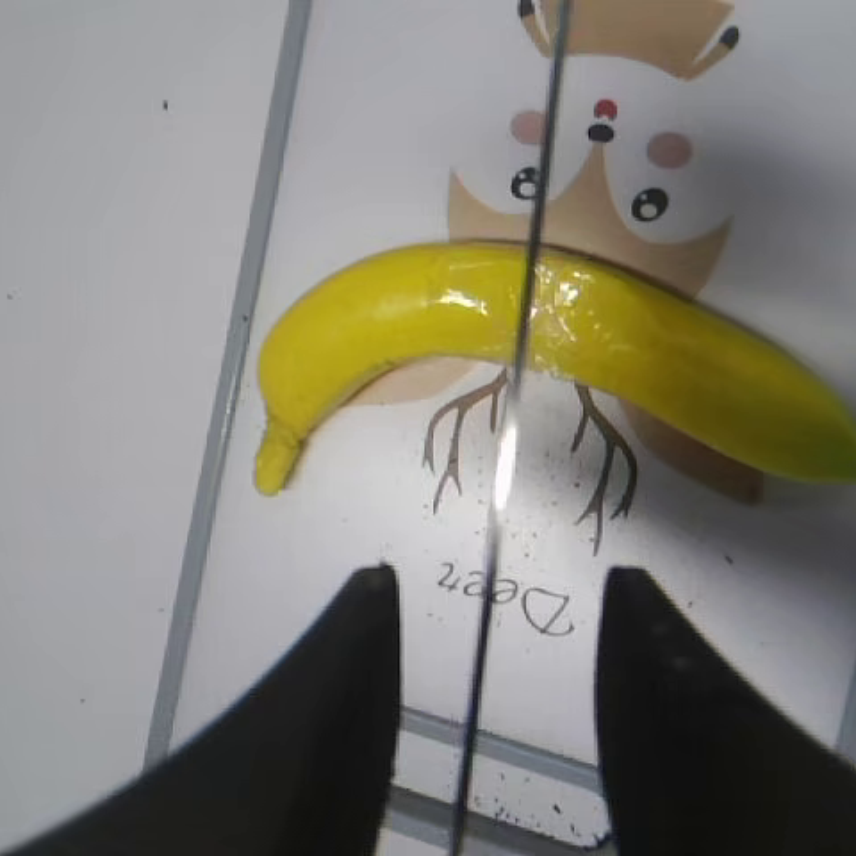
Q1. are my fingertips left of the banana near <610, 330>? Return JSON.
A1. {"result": true}

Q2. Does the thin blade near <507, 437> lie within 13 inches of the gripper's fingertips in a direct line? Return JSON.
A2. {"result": true}

